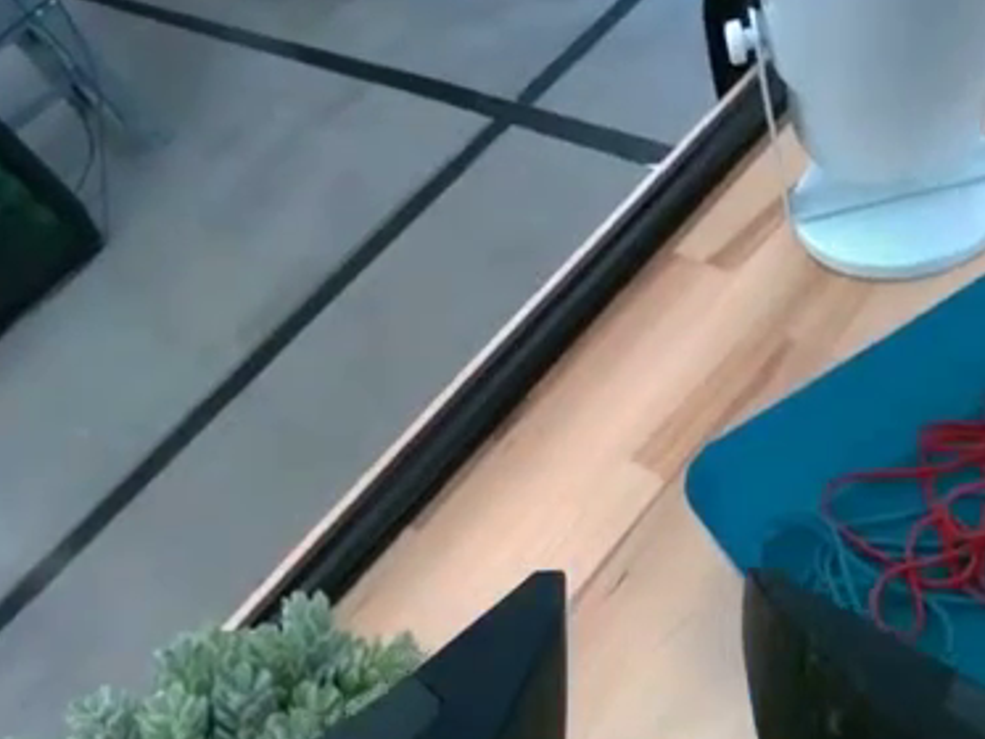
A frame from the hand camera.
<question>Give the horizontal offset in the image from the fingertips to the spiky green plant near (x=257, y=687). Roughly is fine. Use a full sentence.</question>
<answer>The lateral move that lines the hand up with the spiky green plant near (x=257, y=687) is 10 cm to the left.</answer>
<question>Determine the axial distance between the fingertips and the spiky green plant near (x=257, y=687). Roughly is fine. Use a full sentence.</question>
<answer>The axial distance from the jaws to the spiky green plant near (x=257, y=687) is 10 cm.</answer>
